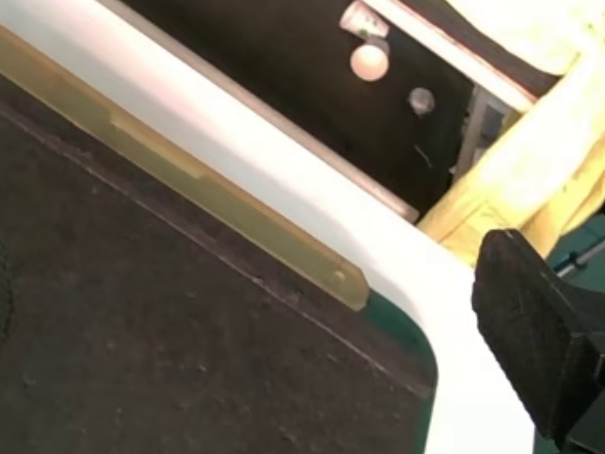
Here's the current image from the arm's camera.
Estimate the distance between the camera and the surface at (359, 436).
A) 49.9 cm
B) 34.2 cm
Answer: A
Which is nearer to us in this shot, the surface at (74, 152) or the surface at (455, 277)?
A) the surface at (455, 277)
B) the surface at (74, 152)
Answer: B
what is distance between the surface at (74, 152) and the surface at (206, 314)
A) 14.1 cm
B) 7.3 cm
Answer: A
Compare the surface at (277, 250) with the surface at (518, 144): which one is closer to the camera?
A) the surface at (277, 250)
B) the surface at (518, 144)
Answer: A
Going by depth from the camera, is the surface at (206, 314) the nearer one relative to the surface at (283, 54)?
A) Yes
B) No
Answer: A
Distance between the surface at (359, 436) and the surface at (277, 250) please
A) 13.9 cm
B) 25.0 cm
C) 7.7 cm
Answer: A
